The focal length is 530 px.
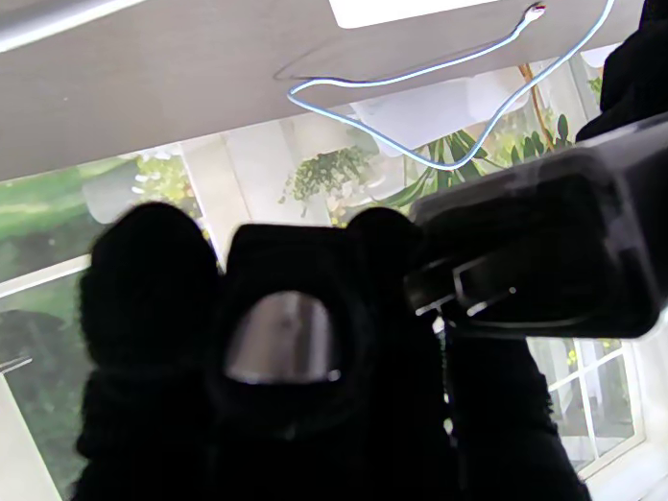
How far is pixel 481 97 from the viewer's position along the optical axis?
775mm

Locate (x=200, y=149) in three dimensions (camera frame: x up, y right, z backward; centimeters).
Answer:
(10.9, -14.1, -56.5)

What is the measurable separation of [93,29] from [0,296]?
392 mm

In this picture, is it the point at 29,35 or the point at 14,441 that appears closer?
the point at 29,35

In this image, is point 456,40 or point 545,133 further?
point 545,133

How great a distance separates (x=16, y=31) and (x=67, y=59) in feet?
0.376

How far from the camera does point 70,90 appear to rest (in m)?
0.254

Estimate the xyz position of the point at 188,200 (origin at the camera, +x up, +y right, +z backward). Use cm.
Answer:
(5.4, -15.2, -56.0)

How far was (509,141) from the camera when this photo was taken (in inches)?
31.82

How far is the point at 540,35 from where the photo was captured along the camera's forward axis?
508 millimetres

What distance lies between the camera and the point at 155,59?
248 mm

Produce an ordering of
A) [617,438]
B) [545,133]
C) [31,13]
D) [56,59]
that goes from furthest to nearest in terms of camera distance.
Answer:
[617,438]
[545,133]
[56,59]
[31,13]

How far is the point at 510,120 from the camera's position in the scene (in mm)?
809

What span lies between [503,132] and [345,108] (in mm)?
324

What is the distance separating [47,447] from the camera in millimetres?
518

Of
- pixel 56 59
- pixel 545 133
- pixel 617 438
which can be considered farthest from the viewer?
pixel 617 438

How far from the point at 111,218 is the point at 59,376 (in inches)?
6.31

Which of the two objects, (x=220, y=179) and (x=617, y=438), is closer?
(x=220, y=179)

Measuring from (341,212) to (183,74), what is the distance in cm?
38.6

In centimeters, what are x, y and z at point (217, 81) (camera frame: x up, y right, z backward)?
(10.2, -6.9, -31.7)

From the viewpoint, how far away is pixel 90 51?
0.215m

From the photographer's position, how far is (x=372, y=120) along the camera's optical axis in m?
0.684

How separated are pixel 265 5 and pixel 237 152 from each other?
1.224ft
